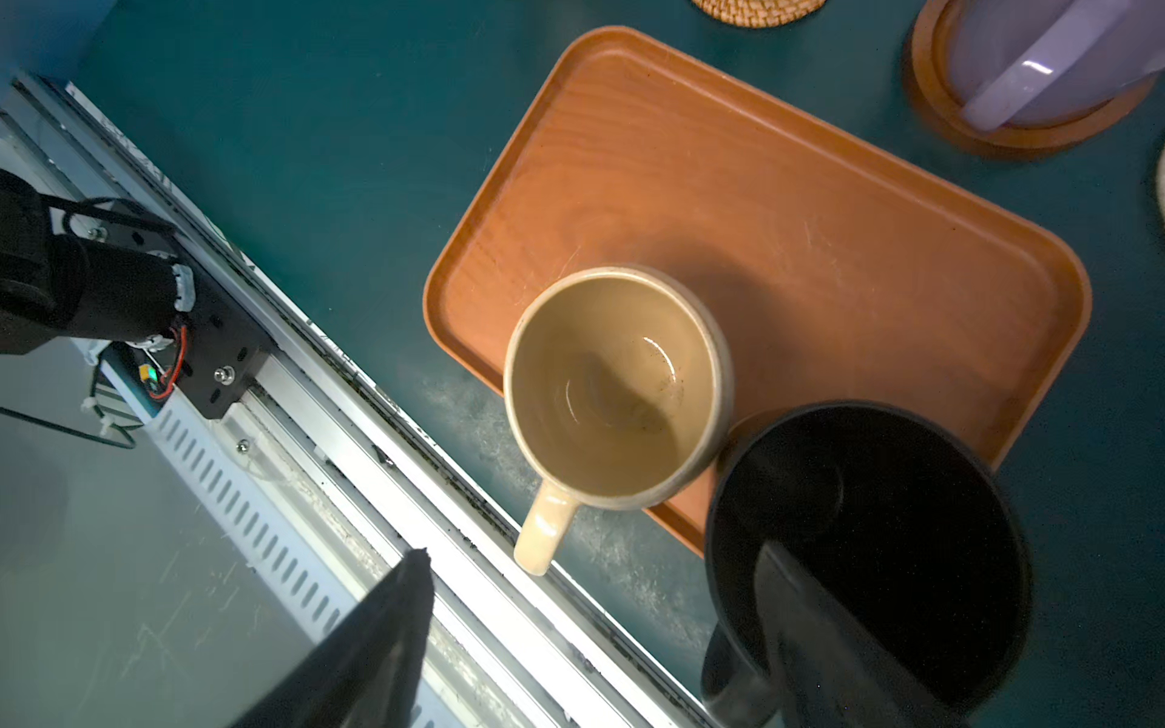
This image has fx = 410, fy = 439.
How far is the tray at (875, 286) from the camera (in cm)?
21.7
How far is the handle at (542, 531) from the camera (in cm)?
17.7
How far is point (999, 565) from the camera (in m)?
0.121
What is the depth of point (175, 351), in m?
0.295
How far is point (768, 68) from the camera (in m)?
0.248
